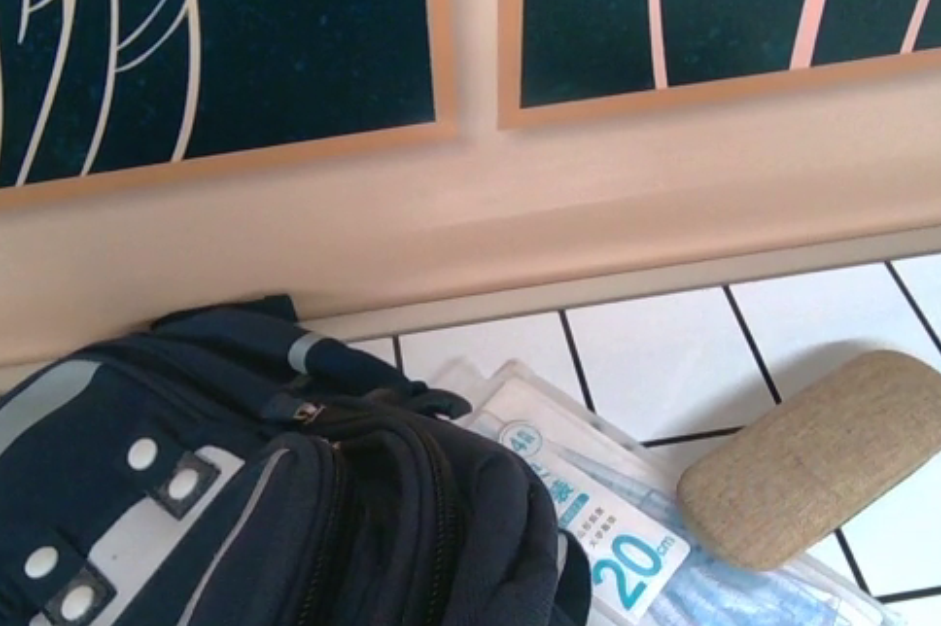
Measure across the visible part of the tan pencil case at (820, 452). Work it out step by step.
Actual size: about 6.1 cm
Endpoints: (785, 401), (861, 512)
Size in pixels = sqrt((861 - 785)^2 + (512 - 401)^2) = 135 px
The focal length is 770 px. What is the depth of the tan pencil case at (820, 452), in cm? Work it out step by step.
Distance = focal length * actual size / size in pixels = 770 * 6.1 / 135 = 34.8 cm
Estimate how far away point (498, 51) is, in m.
0.357
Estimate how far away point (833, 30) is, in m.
0.371
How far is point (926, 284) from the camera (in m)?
0.448
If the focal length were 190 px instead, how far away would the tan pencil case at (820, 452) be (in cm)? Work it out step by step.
Distance = focal length * actual size / size in pixels = 190 * 6.1 / 135 = 8.6 cm
